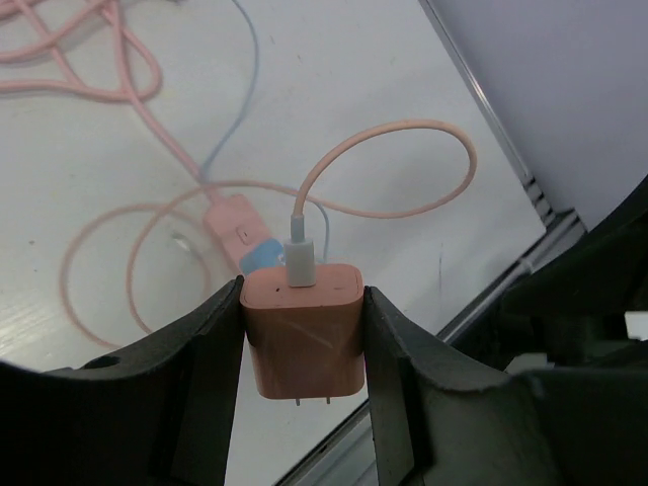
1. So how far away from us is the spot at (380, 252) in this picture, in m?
0.465 m
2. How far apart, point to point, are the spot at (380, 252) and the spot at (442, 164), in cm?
17.7 cm
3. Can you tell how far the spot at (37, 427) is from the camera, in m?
0.042 m
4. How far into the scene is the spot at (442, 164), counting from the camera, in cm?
54.9 cm
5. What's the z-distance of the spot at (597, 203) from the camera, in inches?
25.1 in
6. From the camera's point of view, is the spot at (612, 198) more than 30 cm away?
Yes
